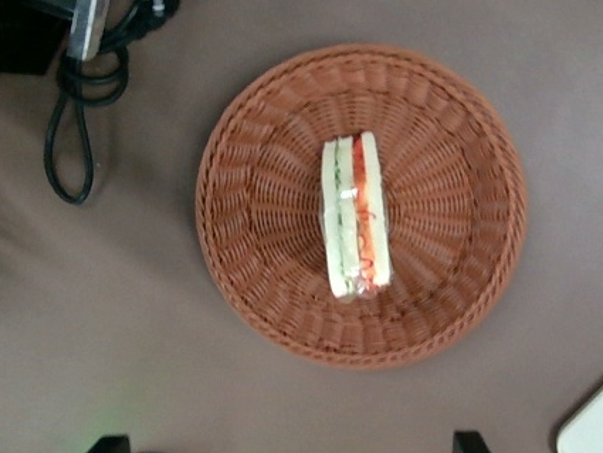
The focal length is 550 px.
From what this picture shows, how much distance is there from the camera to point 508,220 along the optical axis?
0.47 meters

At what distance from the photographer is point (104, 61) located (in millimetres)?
546

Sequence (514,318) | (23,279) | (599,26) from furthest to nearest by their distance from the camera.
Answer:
(23,279) > (514,318) > (599,26)

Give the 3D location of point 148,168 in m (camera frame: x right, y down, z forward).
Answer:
(-0.150, -0.057, 0.568)

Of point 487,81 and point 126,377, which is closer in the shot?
point 487,81

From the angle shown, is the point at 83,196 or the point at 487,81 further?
the point at 83,196

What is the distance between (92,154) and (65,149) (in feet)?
0.09

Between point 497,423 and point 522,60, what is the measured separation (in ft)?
1.24

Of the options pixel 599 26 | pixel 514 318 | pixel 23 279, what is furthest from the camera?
pixel 23 279

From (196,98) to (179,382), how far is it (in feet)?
1.00

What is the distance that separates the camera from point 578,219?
513 millimetres

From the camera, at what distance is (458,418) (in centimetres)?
57.9

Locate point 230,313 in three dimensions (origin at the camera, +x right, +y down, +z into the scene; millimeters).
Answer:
(-74, 92, 591)

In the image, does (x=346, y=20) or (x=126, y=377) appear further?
(x=126, y=377)

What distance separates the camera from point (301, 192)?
0.53m

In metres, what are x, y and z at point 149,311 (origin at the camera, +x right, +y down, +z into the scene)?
(-0.160, 0.092, 0.604)

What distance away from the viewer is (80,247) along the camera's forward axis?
59.9 cm

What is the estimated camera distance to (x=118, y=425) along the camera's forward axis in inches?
25.25

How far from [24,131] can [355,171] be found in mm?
336

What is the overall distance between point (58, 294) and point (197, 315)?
151 mm

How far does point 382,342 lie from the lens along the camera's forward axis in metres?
0.53

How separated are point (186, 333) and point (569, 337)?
1.333ft

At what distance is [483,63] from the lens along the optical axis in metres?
0.50
